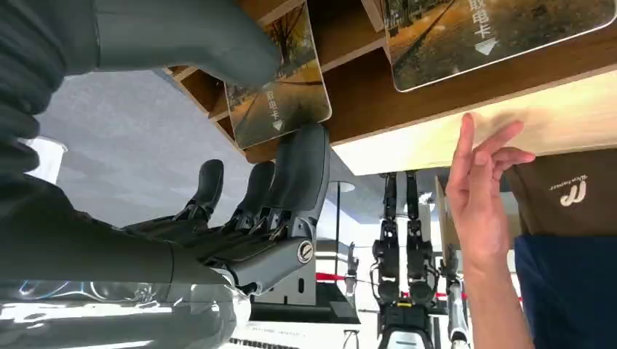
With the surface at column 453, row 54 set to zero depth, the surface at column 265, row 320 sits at nine hundred eight millimetres.
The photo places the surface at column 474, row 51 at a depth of eighty-six millimetres.
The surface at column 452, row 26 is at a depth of eighty-nine millimetres.
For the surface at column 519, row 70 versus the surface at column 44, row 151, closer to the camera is the surface at column 519, row 70.
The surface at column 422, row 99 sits one hundred nineteen millimetres from the camera.
